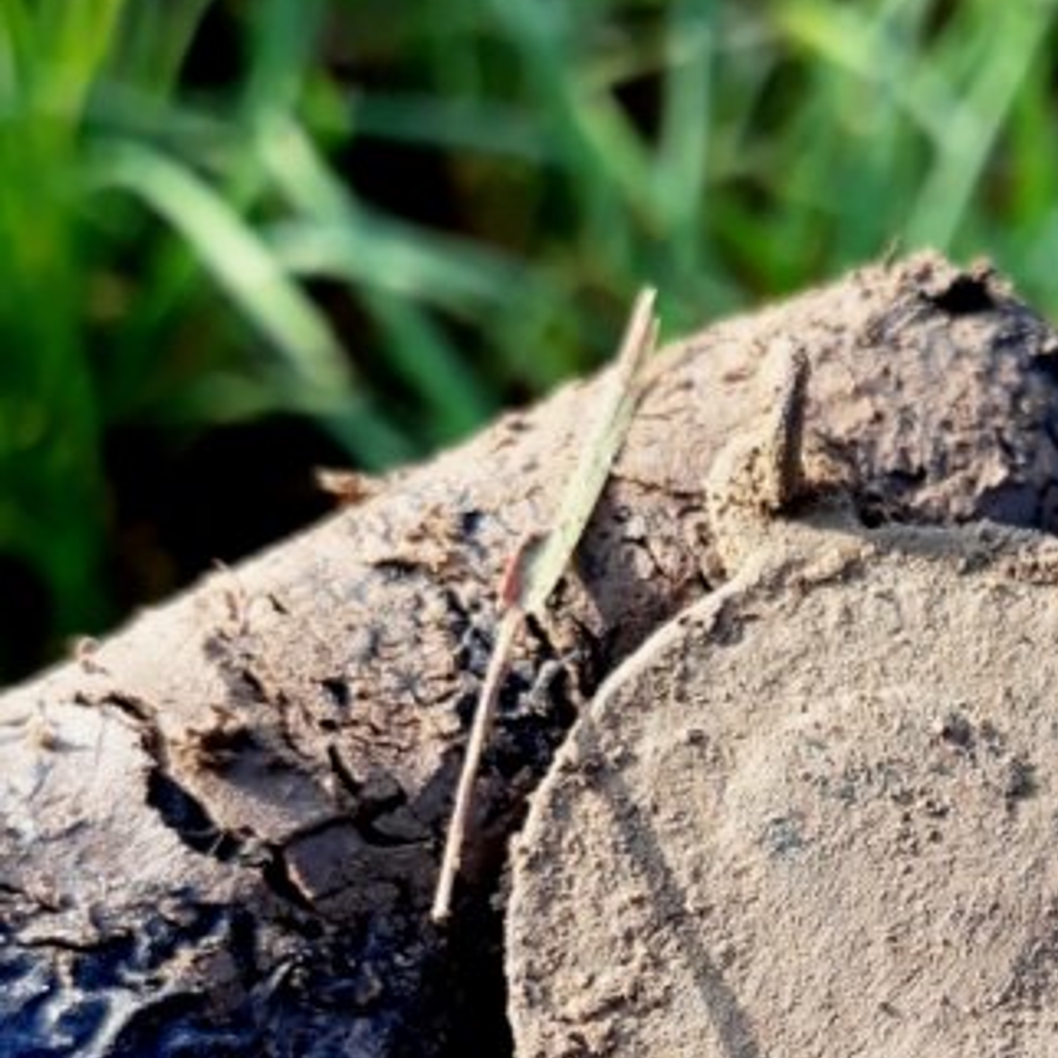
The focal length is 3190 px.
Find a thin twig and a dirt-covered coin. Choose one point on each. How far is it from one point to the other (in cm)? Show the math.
Thin twig: at (550, 566), depth ~ 11.7 cm
Dirt-covered coin: at (947, 957), depth ~ 11.2 cm
Gap across the image ~ 2.0 cm
Depth gap = 11.7 - 11.2 = 0.5 cm
Straight-line distance = sqrt(gap across the image**2 + depth gap**2) = sqrt(2.0**2 + 0.5**2) = 2.1 cm
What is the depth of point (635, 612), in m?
0.12
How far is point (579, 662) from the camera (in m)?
0.12
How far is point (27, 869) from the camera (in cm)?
11.3
